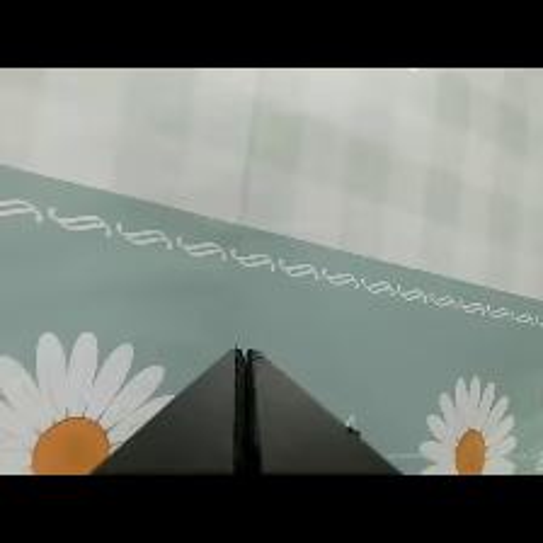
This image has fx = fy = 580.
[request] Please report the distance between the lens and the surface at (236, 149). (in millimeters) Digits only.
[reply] 339
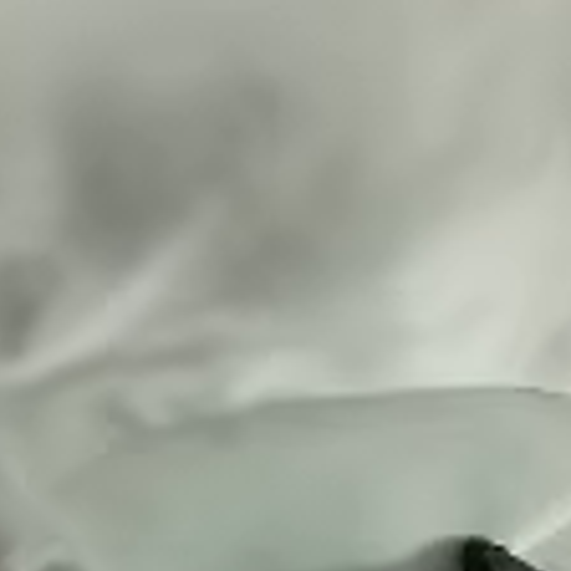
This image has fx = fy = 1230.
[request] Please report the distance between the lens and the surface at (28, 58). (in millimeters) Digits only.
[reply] 119
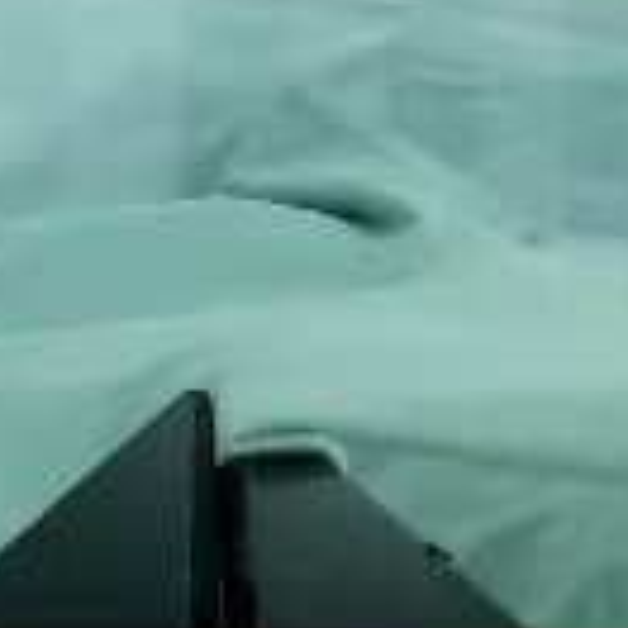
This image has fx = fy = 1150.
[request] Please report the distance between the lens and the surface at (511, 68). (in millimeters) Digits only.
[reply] 431
